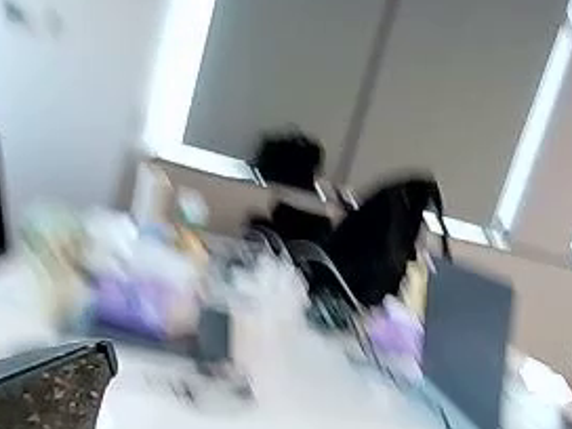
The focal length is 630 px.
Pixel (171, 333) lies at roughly 94cm from the camera.
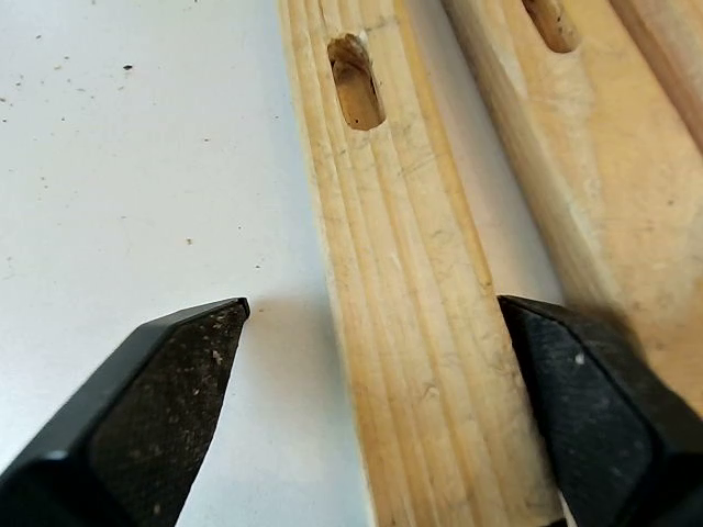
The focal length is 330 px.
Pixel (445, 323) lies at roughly 8cm from the camera.
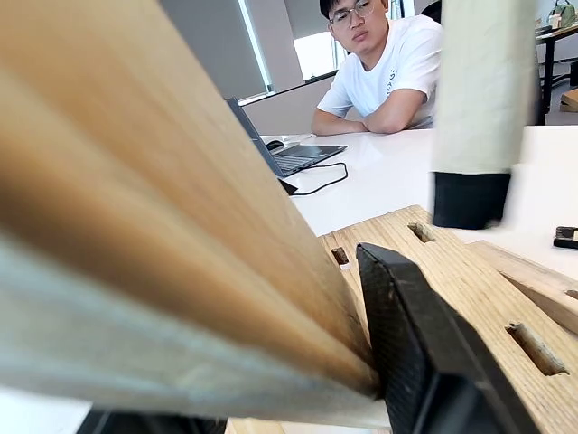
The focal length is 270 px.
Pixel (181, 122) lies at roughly 5cm from the camera.
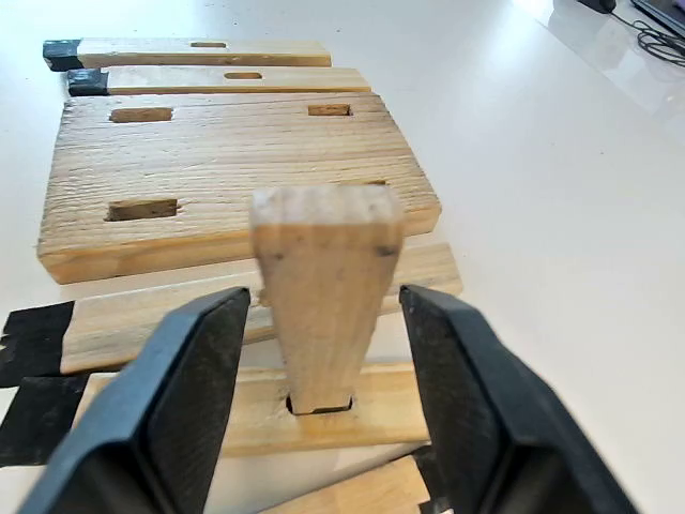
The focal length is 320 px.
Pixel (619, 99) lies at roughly 39cm from the camera.
